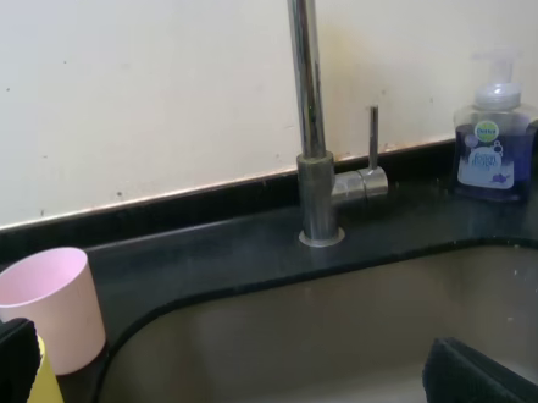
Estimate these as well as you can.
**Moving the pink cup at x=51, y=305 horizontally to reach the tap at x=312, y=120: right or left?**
Right.

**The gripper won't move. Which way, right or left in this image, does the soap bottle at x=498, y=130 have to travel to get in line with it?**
Left.

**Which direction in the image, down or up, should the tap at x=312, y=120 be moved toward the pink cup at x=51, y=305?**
Down.

